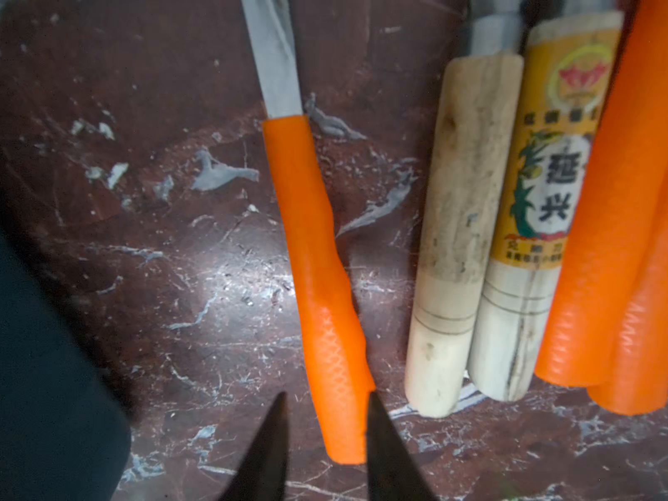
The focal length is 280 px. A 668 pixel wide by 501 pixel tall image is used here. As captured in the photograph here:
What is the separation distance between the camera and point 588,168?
97 mm

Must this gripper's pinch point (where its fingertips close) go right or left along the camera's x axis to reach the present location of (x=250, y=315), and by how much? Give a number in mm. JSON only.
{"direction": "left", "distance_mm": 37}

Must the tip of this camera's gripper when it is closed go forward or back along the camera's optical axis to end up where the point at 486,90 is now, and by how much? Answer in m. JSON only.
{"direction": "back", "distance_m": 0.018}

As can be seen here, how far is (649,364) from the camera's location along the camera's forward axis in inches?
4.67

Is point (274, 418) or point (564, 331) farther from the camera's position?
point (564, 331)

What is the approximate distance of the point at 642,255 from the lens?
0.341 ft

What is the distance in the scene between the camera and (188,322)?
0.131m

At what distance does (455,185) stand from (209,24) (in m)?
0.090

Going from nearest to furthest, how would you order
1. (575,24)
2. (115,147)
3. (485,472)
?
(575,24) → (115,147) → (485,472)

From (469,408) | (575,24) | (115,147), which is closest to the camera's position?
(575,24)

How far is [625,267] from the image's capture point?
0.102 meters

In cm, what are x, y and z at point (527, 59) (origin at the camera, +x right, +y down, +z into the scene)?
(5.6, -5.2, 8.2)

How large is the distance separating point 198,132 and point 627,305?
0.171 m

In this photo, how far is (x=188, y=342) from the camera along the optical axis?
0.445ft

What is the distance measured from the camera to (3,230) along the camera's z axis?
0.363 ft

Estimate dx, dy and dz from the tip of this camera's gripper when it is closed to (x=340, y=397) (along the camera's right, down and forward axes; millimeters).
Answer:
(5, 7, 21)

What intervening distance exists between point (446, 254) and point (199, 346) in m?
0.120

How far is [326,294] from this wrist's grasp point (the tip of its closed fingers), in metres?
0.035

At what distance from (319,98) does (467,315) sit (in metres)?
0.089

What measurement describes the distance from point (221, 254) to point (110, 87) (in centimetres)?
6.5

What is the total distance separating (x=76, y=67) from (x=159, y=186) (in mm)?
41

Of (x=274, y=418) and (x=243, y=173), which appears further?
(x=243, y=173)

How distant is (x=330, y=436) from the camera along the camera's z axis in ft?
0.405

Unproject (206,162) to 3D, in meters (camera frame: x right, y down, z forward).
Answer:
(-0.047, -0.030, 0.102)

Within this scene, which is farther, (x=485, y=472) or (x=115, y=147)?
(x=485, y=472)

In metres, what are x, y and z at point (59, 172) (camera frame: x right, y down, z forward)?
(-0.103, -0.027, 0.102)

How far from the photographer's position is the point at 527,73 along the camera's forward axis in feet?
0.271
